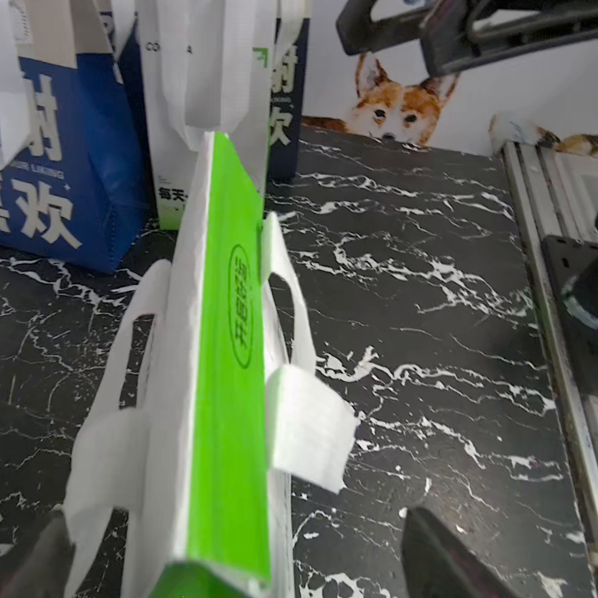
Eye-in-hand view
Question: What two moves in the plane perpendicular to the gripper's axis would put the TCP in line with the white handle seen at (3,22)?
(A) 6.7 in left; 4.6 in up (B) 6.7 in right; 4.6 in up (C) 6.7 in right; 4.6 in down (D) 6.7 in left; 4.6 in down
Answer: A

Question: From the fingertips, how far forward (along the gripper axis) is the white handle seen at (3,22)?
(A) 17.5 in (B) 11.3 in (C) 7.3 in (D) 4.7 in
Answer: B

